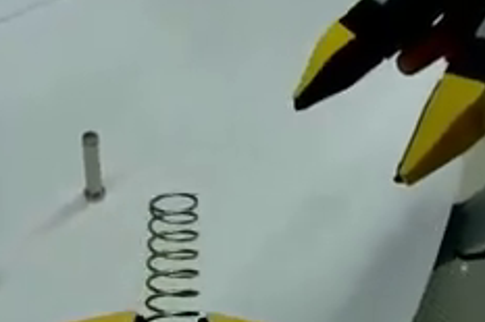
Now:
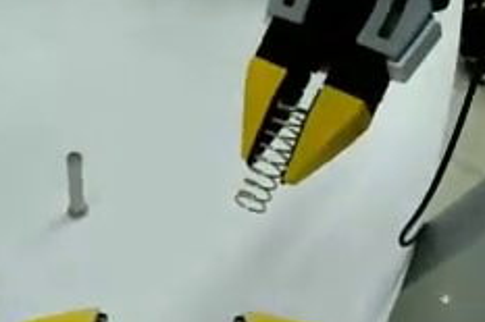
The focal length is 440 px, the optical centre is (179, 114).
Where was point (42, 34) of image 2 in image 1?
[59, 4]
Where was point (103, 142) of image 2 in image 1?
[119, 119]
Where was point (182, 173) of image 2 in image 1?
[205, 151]
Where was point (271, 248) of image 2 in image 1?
[299, 233]
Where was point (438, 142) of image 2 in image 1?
hidden
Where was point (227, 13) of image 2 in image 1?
out of view
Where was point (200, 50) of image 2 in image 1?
[224, 19]
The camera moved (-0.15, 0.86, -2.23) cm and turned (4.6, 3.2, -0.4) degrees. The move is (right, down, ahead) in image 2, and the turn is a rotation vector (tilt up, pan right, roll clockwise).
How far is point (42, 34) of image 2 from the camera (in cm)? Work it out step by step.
In image 1: (59, 4)
Lens distortion: too large to triangulate
Depth: about 61.8 cm
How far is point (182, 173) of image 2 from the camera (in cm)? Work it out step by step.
In image 1: (205, 151)
Lens distortion: small
With the camera's turn undone = (205, 151) rotated by (-4.6, -3.2, 0.4) degrees = (180, 187)
Parallax in y = 187 - 173 = 14 px
Pixels from centre = 187 - 114 = 73 px
Depth = (focal length * move down - pixels from centre * move ahead) / parallax = (440 * 0.86 - 73 * (-2.23)) / 14 = (378.4 - (-162.79)) / 14 = 541.19 / 14 = 38.7 cm
